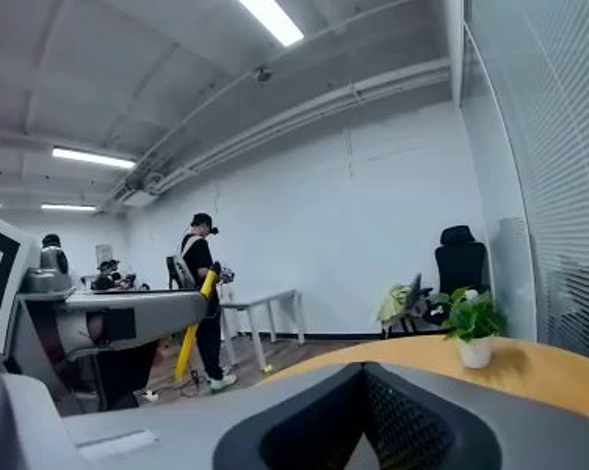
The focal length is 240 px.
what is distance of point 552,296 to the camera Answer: The depth is 0.58 m.
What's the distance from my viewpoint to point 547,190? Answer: About 0.55 m from the camera.
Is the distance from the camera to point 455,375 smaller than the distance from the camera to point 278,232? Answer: Yes
